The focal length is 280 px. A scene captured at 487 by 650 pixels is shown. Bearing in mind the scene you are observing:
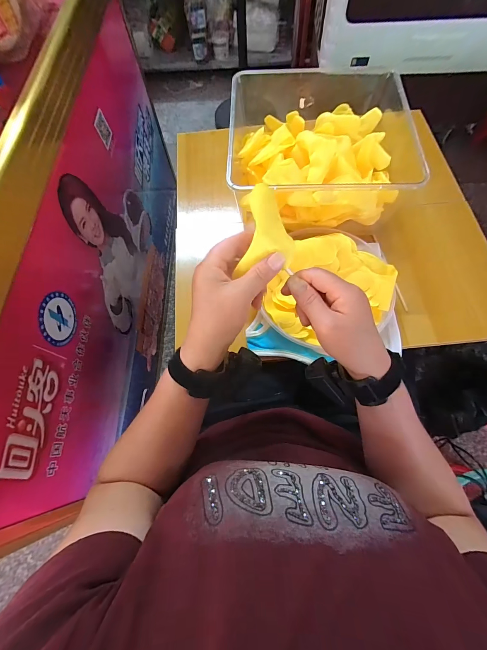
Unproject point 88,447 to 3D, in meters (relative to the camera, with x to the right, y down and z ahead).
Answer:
(-0.303, 0.240, 0.553)

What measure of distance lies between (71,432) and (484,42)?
1.571m

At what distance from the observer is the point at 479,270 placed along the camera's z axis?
0.502m

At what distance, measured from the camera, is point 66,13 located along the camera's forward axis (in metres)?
0.481

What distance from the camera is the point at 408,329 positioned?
1.565 ft

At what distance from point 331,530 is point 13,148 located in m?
0.559

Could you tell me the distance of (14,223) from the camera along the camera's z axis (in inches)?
14.29

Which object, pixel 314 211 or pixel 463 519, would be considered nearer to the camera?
pixel 463 519

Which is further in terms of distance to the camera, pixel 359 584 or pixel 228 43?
pixel 228 43

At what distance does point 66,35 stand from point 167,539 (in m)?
0.737

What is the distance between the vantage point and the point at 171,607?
17.4 cm

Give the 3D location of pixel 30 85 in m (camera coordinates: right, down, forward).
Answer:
(-0.307, -0.344, 0.407)

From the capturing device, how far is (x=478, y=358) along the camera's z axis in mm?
680

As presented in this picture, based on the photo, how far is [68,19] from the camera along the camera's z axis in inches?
18.87

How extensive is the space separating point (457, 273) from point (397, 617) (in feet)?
1.688

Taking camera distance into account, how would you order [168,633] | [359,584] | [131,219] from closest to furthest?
[168,633]
[359,584]
[131,219]

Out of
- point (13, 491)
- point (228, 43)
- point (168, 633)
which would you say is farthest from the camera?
point (228, 43)

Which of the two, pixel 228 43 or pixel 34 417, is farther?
pixel 228 43

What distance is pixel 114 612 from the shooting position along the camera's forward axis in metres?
0.169

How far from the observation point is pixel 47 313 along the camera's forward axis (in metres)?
0.447

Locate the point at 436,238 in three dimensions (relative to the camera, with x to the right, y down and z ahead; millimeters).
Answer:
(361, -163, 530)

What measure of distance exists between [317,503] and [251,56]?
6.206 feet

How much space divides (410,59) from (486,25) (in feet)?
0.662
